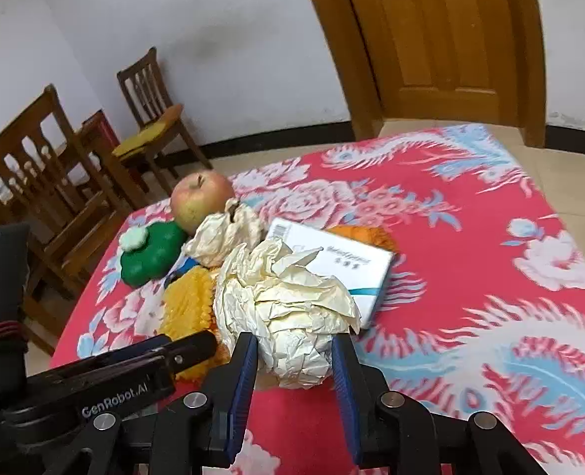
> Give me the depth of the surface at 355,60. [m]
From the lens, the surface at 355,60 is about 1.33 meters away.
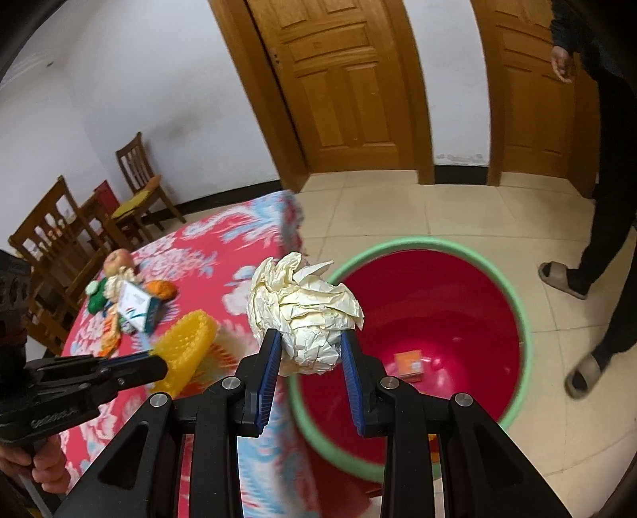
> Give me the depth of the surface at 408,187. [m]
From the lens, the surface at 408,187 is about 1.32 meters away.
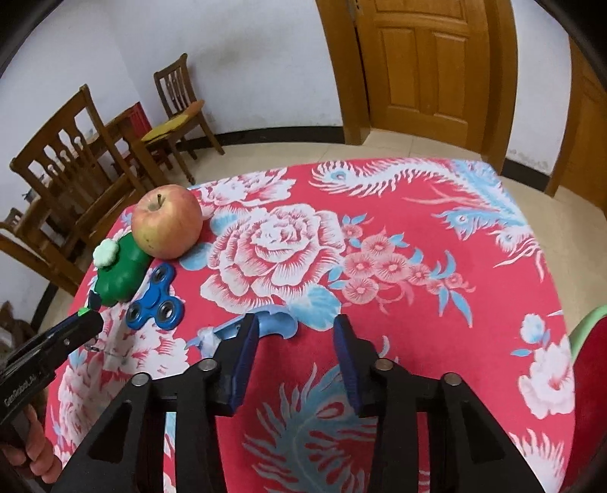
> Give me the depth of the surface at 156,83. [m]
From the lens, the surface at 156,83 is about 1.19 meters away.
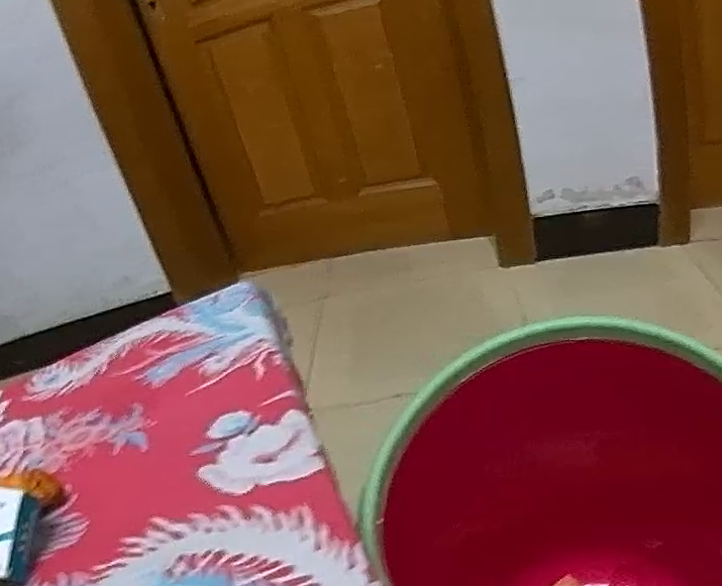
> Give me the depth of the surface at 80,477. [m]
From the lens, the surface at 80,477 is about 0.35 meters away.
